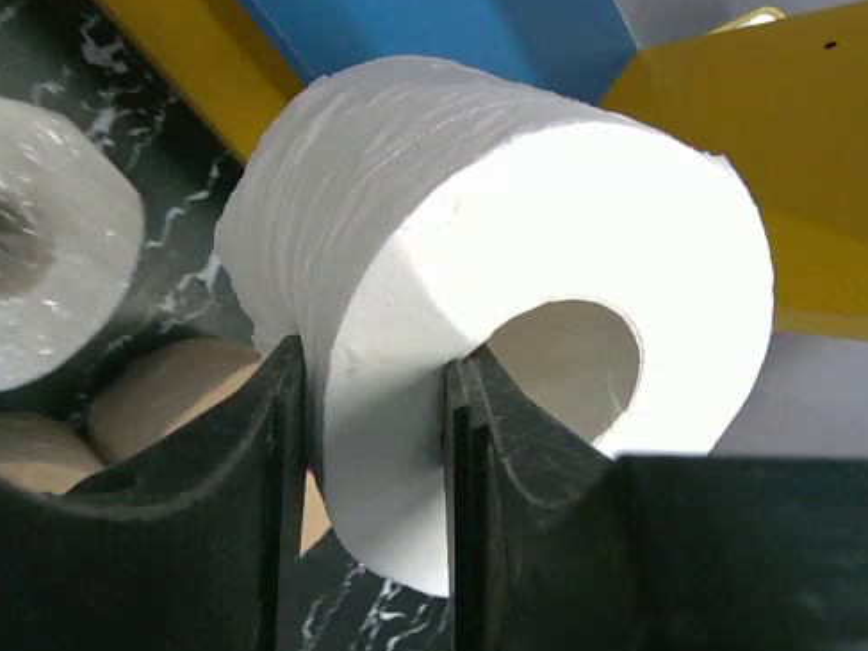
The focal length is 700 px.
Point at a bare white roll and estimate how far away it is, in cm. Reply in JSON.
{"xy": [428, 200], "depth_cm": 11.5}
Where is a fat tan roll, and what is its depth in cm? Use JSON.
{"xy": [27, 450], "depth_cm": 29.3}
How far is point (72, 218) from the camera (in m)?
0.277
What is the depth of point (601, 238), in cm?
13.1
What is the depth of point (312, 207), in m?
0.144
